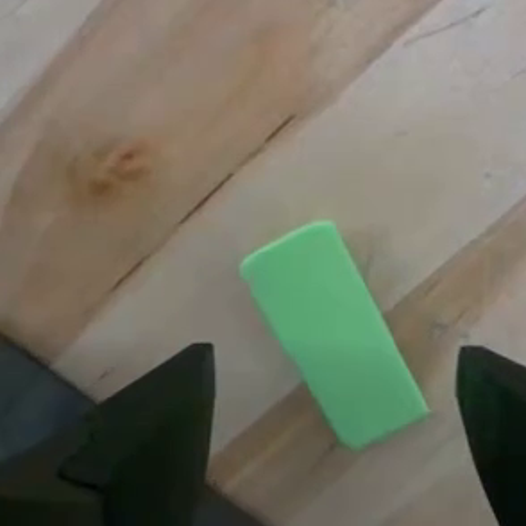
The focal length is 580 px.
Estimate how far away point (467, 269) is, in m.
0.14
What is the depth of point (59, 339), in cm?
13.3
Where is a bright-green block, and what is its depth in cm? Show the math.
Position in the image: (331, 333)
Edges: (292, 359), (380, 312)
Size in pixels = √((380 − 292)² + (359 − 312)²) = 100 px
Physical size ≈ 2.3 cm
Depth = focal length × physical size ÷ size in pixels = 580 × 2.3 ÷ 100 = 13.3 cm
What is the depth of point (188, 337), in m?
0.14
